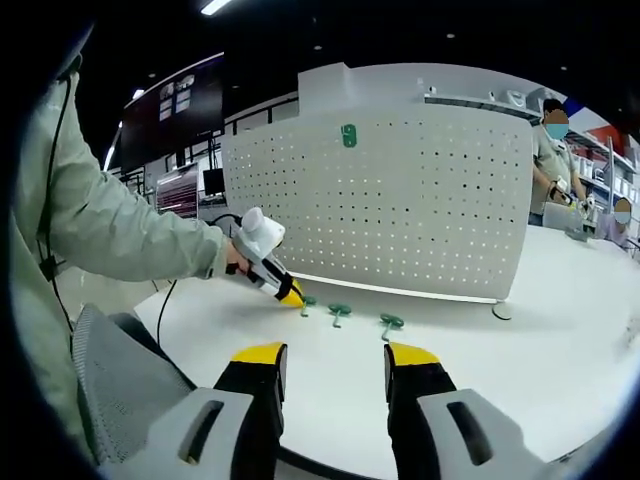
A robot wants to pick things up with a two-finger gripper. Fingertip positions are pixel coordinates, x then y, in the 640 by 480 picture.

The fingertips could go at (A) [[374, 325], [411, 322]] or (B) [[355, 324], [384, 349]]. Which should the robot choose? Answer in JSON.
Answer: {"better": "A", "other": "misses"}

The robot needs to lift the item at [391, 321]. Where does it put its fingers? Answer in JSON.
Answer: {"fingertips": [[377, 313], [406, 334]]}

